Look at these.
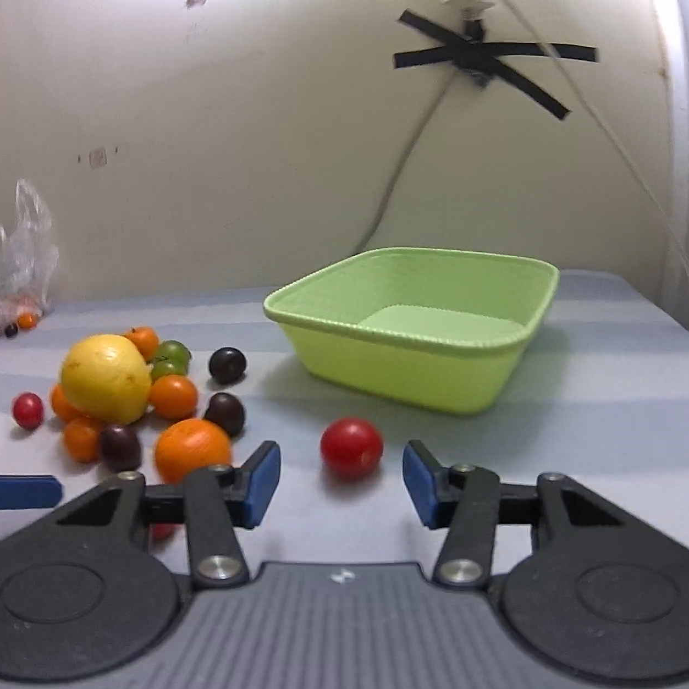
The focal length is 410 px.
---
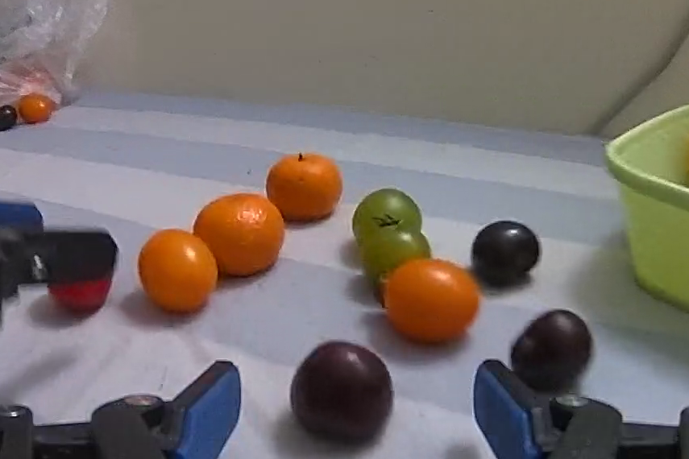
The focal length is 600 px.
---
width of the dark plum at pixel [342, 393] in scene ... 1.2 in.
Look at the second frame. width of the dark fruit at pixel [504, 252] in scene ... 1.1 in.
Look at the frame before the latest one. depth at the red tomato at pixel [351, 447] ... 7.2 in.
